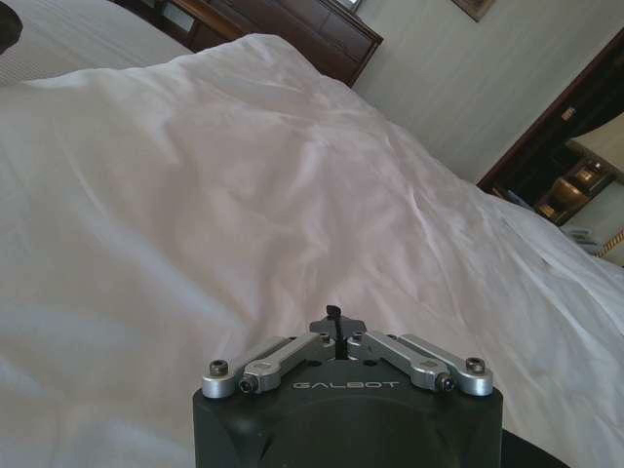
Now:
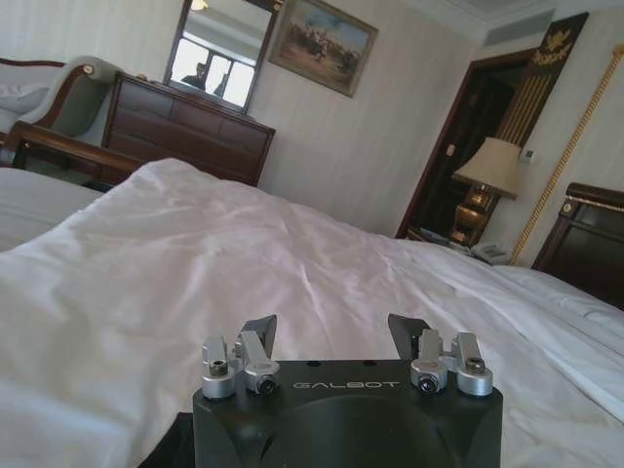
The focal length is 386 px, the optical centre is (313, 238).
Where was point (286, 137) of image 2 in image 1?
[390, 51]
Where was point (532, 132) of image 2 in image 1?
out of view
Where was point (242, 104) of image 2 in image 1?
[354, 1]
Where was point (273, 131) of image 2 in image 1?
[380, 39]
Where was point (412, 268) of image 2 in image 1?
[506, 229]
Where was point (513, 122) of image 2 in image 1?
out of view
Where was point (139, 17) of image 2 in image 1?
out of view
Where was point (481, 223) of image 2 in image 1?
[578, 204]
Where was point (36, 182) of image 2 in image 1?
[136, 24]
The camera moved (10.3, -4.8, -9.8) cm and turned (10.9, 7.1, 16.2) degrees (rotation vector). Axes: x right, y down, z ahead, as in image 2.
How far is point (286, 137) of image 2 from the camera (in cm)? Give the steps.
Match in image 1: (390, 51)
Lens distortion: small
Corrected for the turn = (390, 51) rotated by (-10.9, -7.1, -16.2) degrees = (297, 129)
Disparity in x = 297 - 286 = 11 px
Pixels from centre = 297 - 313 = -16 px
Depth = (focal length * move right - pixels from centre * move ahead) / disparity = (386 * 10.3 - (-16) * (-9.8)) / 11 = (3975.8 - 156.8) / 11 = 3819 / 11 = 347.2 cm
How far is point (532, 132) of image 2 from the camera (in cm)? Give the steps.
Match in image 1: out of view, so can't triangulate
Depth by eye ~ 260.2 cm
